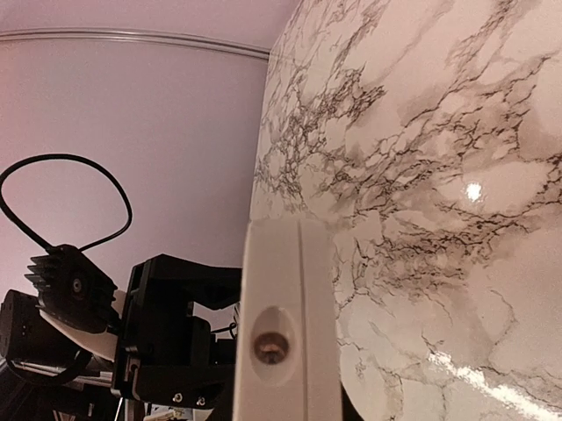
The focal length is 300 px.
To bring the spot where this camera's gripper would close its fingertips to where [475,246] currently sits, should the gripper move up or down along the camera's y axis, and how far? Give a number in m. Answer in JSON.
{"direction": "up", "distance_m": 0.030}

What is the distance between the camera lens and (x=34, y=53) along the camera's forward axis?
2.096ft

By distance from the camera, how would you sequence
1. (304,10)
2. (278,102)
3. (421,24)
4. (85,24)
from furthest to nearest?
(85,24) > (278,102) > (304,10) > (421,24)

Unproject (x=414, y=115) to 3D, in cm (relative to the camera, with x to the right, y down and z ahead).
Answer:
(10.2, -6.8, 19.8)

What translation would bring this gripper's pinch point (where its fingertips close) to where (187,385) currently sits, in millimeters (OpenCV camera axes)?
(-50, 46, 48)

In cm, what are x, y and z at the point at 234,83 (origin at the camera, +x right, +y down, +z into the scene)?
(-11.3, -35.3, 80.3)

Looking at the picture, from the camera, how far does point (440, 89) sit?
6.70 inches

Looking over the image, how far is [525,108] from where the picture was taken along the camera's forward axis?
10.8cm

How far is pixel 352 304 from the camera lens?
25.3 centimetres

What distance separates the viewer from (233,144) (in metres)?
0.799

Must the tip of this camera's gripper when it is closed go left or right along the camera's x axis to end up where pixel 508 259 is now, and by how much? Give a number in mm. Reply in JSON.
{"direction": "right", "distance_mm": 112}

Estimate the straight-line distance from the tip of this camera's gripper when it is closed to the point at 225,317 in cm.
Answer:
74.9

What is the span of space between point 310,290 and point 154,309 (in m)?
0.169

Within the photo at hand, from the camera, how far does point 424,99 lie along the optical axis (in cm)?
18.6

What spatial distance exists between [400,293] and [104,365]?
0.770 feet

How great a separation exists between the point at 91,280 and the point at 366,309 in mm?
202

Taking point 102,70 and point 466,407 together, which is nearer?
point 466,407

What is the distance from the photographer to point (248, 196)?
0.808 m

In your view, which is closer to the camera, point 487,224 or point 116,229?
point 487,224

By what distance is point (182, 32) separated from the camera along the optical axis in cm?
73.6

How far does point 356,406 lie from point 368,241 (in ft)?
0.476

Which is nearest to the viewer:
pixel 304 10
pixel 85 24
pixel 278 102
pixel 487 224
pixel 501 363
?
pixel 501 363

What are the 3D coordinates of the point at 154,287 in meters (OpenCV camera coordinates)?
(-0.082, 0.054, 0.192)

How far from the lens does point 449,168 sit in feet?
0.533

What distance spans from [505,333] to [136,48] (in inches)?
37.90

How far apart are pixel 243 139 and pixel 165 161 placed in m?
0.219

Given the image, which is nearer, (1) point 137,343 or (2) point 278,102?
(1) point 137,343
